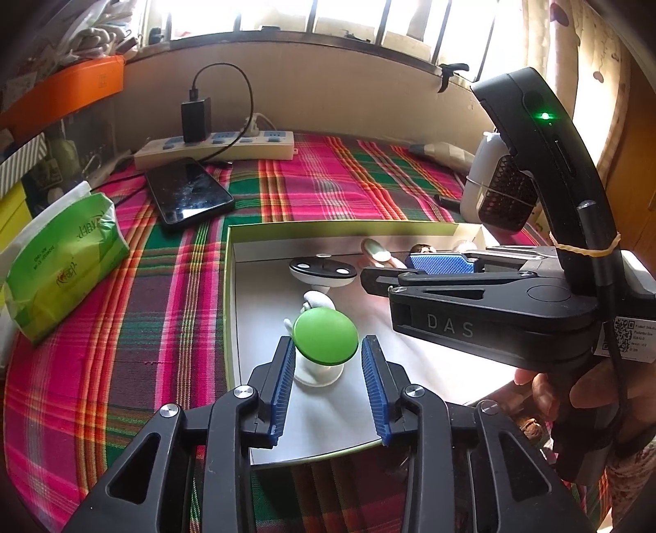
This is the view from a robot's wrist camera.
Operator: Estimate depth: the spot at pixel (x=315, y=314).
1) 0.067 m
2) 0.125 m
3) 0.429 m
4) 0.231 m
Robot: 2
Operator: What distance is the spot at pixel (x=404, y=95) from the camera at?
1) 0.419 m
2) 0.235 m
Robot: 1
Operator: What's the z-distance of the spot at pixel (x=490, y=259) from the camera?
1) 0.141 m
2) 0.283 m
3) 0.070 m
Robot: 1
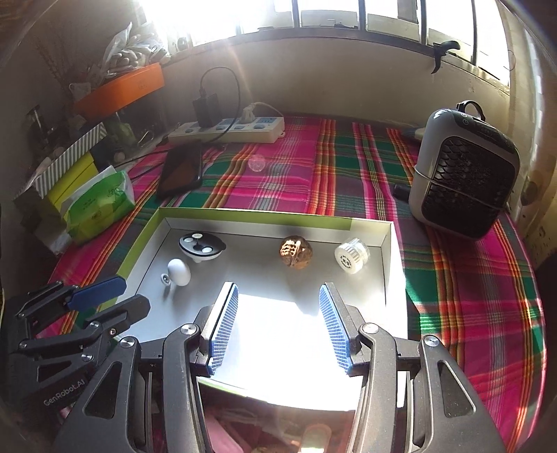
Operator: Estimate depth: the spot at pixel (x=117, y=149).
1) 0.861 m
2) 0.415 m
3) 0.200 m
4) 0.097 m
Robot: 2
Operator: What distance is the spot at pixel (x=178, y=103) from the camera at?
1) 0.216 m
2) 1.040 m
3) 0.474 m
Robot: 3
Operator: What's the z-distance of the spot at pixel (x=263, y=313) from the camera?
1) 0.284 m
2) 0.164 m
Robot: 2
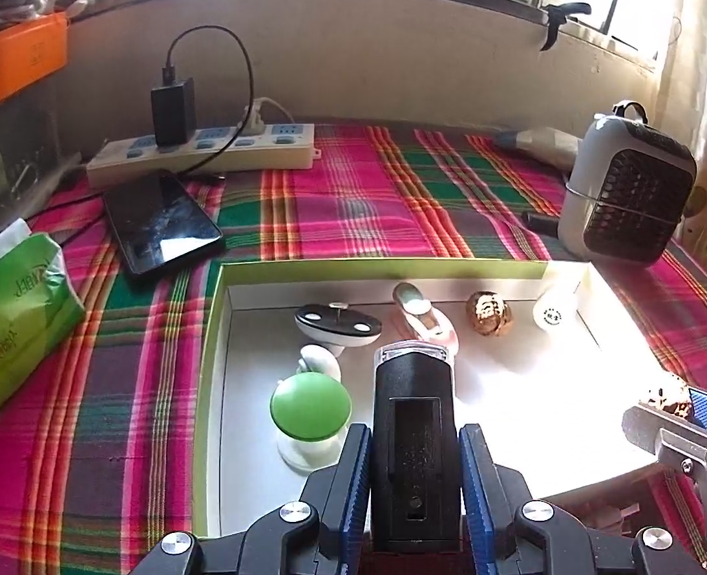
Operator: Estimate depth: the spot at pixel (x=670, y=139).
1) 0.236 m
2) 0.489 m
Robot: 1
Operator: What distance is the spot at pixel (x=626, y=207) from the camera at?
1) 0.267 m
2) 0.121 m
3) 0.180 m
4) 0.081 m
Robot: 1
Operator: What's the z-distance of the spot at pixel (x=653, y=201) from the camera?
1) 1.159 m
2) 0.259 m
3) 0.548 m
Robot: 2
